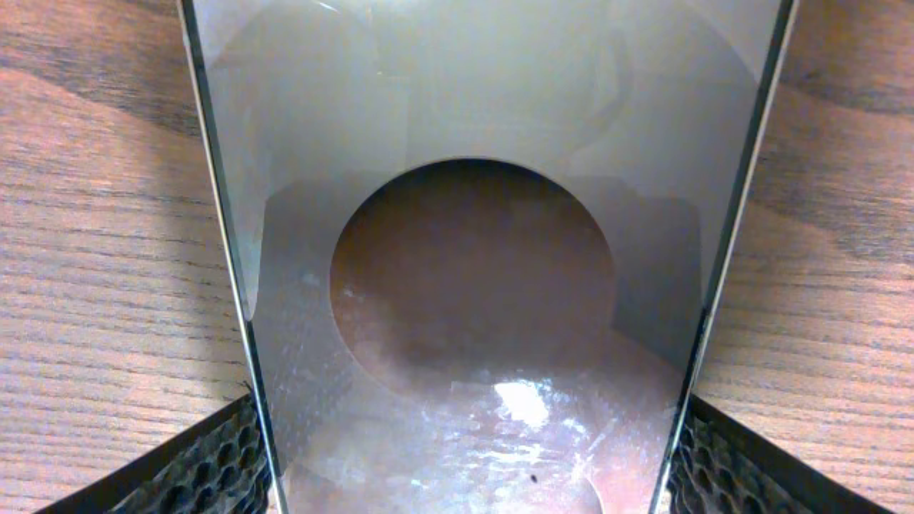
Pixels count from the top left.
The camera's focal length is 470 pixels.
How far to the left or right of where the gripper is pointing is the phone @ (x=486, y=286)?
0.5 centimetres right
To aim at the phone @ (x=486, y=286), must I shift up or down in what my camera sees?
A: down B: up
B
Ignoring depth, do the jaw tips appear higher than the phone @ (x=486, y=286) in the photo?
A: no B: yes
A
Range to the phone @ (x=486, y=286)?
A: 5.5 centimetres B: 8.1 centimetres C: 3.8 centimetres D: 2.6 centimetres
B
